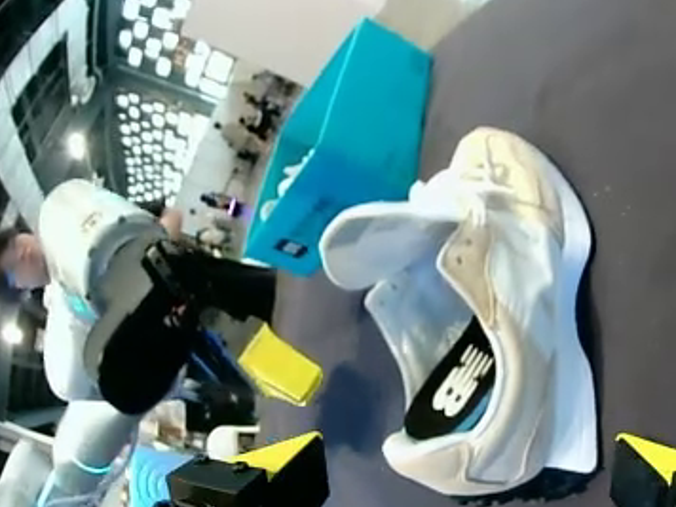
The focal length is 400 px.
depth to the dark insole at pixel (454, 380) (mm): 214
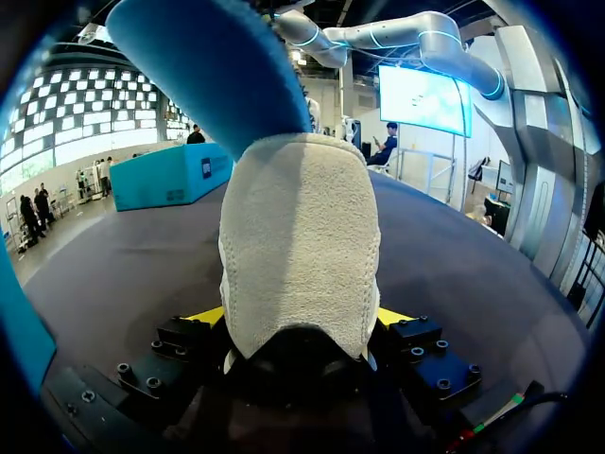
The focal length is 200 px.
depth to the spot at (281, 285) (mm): 60
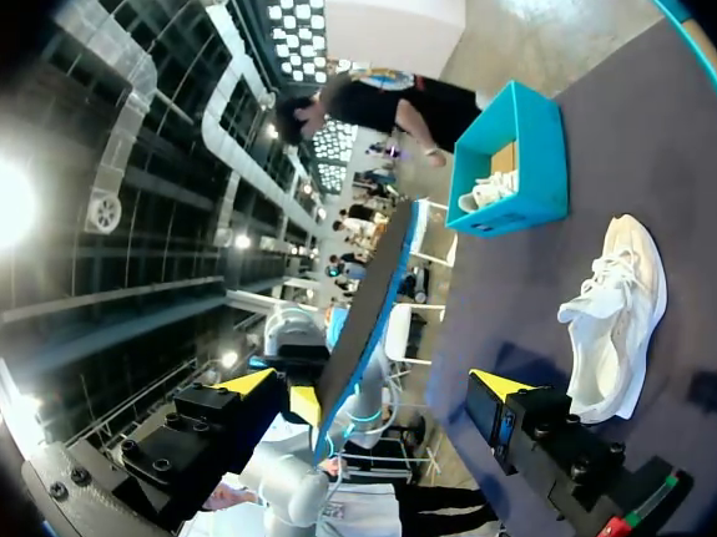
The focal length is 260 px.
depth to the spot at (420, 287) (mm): 3653
